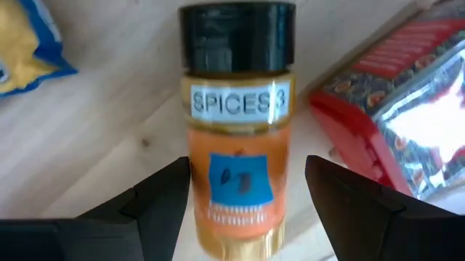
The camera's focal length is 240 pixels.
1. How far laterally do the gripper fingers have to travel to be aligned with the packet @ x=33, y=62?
Left by 84 mm
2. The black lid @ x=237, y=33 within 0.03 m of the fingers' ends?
No
